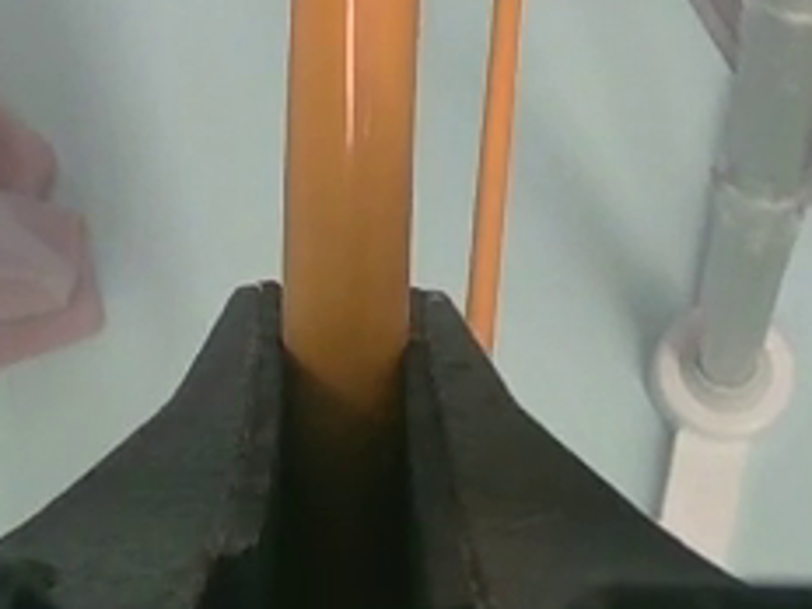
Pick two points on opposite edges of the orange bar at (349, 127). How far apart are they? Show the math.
Actual size ≈ 1.0 cm
Edge pixels: (287, 125), (410, 130)
Size in the image = √((410 − 287)² + (130 − 125)²) = 123 px
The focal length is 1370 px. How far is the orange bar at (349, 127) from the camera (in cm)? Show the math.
Depth = focal length × actual size ÷ size in the image = 1370 × 1.0 ÷ 123 = 11.1 cm
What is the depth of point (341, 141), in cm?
11.4
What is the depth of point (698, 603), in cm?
3.5
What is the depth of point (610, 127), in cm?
64.1
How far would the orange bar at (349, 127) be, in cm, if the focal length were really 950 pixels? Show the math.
Depth = focal length × actual size ÷ size in the image = 950 × 1.0 ÷ 123 = 7.7 cm
